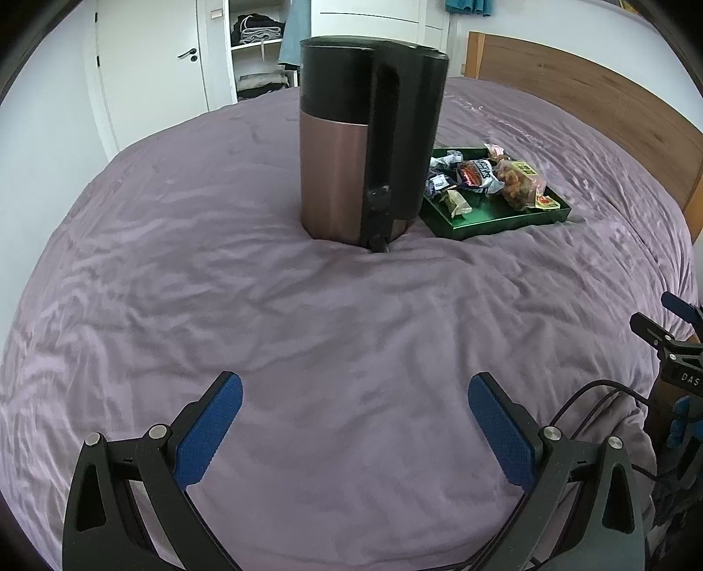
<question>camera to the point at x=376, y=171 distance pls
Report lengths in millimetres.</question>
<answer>Looks like 227 mm.</answer>
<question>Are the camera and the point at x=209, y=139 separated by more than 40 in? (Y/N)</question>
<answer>N</answer>
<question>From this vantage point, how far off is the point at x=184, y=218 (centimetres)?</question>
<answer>The camera is 31.5 cm from the point at x=184, y=218.</answer>
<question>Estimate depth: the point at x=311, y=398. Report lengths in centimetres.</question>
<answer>The point at x=311, y=398 sits about 17.6 cm away.</answer>
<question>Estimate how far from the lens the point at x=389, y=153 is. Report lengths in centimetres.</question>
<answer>Its depth is about 20.8 cm.</answer>
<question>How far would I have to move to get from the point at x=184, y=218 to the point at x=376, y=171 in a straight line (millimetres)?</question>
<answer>~270 mm</answer>
